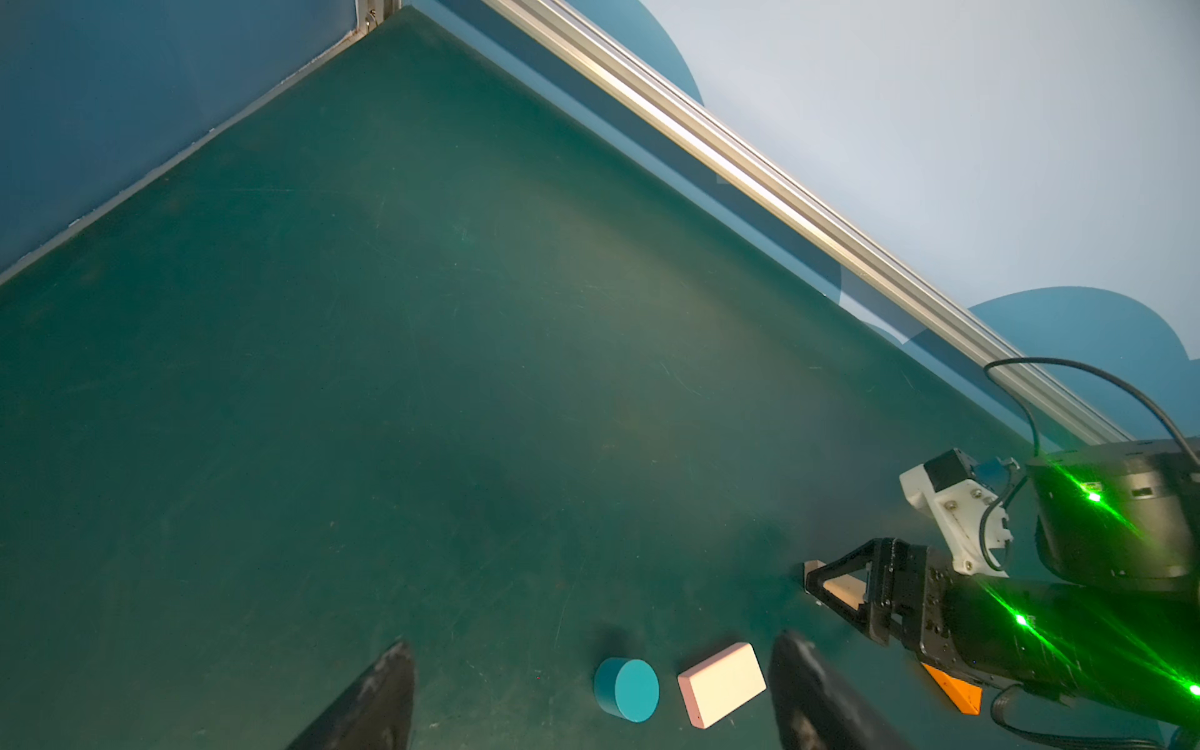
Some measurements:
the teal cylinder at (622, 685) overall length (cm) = 3.9
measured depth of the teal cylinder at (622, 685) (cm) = 24.3
